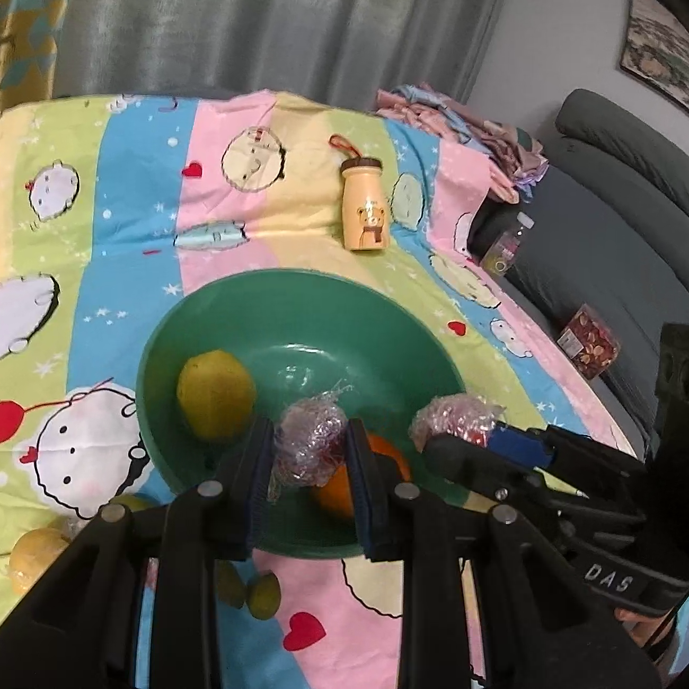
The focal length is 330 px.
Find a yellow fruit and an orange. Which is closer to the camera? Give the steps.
Yellow fruit: pixel (215, 395), depth ≈ 19.5 cm
Orange: pixel (338, 493), depth ≈ 17.2 cm
Depths: 17.2 < 19.5
Answer: orange
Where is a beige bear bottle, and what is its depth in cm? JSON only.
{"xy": [365, 207], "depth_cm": 42.2}
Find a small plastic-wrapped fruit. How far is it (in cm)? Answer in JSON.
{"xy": [309, 448], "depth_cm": 11.0}
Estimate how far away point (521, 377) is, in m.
0.37
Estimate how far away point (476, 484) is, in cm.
10.5
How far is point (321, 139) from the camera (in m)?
0.42
